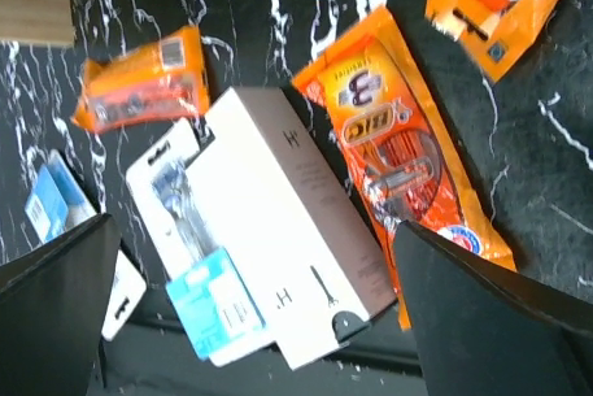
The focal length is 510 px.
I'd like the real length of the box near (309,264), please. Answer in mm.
168 mm
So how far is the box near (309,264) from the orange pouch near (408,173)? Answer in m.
0.079 m
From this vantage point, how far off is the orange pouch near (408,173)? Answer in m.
0.297 m
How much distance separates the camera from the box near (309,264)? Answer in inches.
12.0 in
